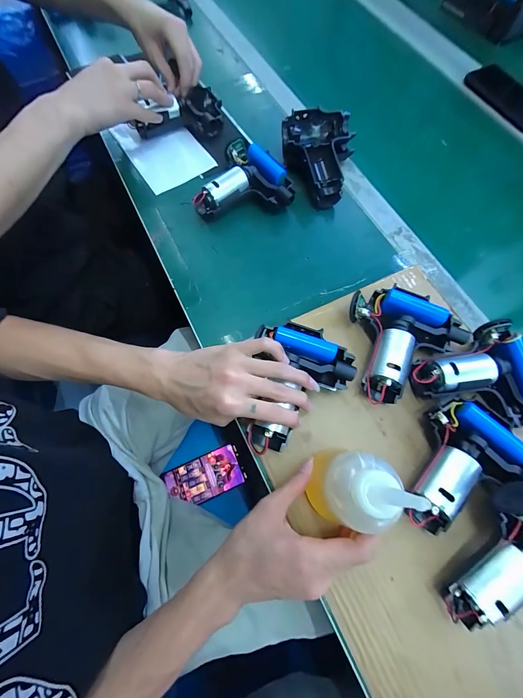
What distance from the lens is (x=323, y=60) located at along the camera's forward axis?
0.932m

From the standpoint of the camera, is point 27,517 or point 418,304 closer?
point 27,517

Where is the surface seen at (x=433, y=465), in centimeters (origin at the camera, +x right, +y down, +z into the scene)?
(16.6, 11.2, 29.8)

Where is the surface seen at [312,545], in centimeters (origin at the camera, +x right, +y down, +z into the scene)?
(4.0, 15.4, 24.3)

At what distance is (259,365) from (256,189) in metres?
0.283

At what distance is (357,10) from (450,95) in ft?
1.078

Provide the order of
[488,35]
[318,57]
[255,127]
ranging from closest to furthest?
[255,127], [488,35], [318,57]

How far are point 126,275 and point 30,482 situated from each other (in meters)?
0.440

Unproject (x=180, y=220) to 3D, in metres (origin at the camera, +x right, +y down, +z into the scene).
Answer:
(-0.116, -0.185, 0.428)

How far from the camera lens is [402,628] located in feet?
0.895

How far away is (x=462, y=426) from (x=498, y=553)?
0.105 metres

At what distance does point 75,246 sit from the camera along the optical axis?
53.0 cm

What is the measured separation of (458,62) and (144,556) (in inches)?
47.65

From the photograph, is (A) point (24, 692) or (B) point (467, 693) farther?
(B) point (467, 693)

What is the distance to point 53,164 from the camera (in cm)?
34.9

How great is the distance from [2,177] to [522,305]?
36.36 inches

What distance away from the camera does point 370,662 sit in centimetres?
26.3

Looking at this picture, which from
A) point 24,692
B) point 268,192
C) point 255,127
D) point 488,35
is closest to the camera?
point 24,692

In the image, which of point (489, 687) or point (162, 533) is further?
point (162, 533)

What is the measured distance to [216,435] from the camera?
58.6 centimetres

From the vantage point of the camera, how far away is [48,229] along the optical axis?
0.498 metres

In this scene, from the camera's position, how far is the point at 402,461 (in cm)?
32.1

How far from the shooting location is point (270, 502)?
10.76 inches
